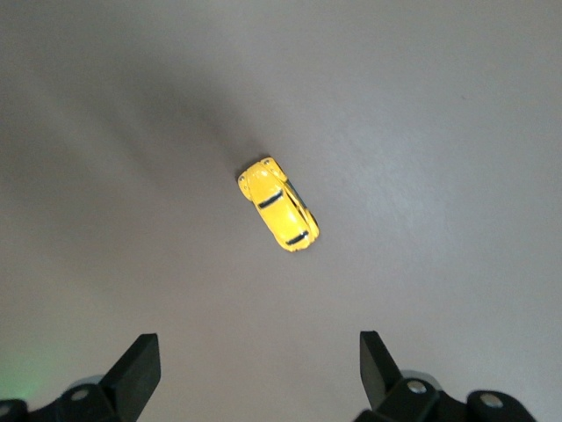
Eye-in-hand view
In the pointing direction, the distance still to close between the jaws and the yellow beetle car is 0.17 meters.
